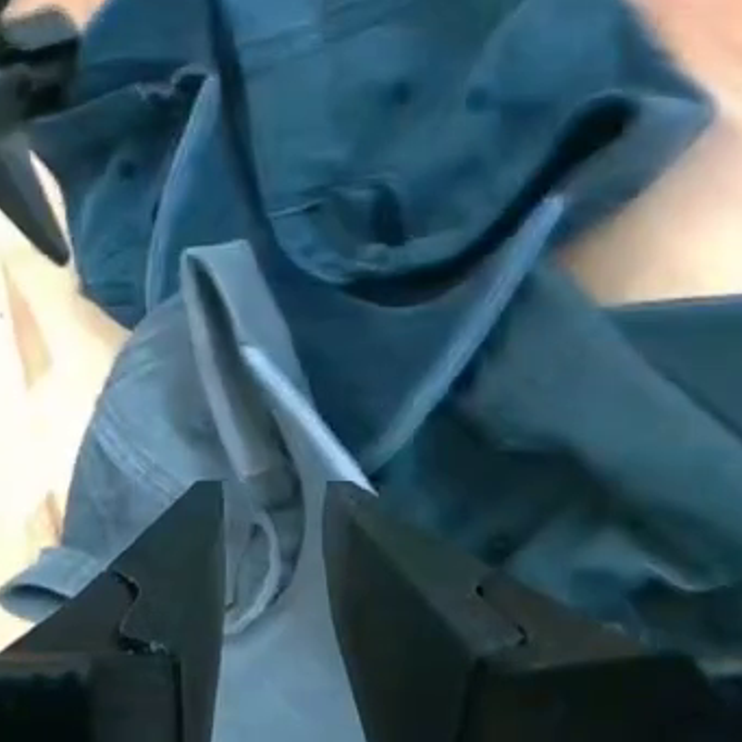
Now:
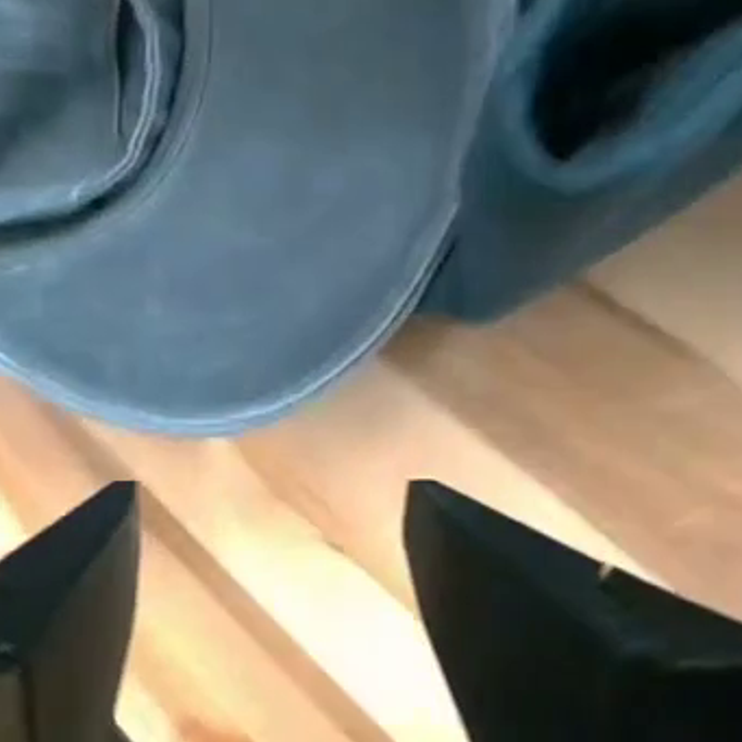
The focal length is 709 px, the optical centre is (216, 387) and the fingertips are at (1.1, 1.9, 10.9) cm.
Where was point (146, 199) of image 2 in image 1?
[262, 639]
